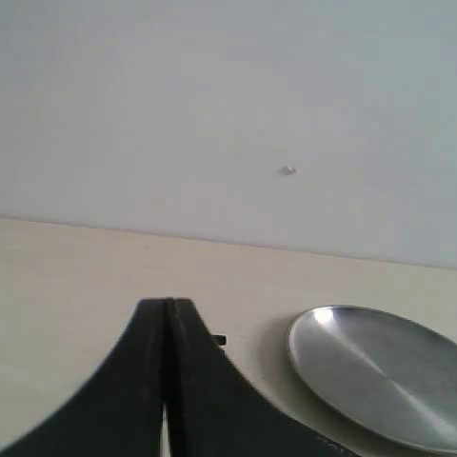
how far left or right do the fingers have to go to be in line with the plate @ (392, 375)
0.221 m to the right
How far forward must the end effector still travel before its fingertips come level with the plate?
approximately 0.275 m
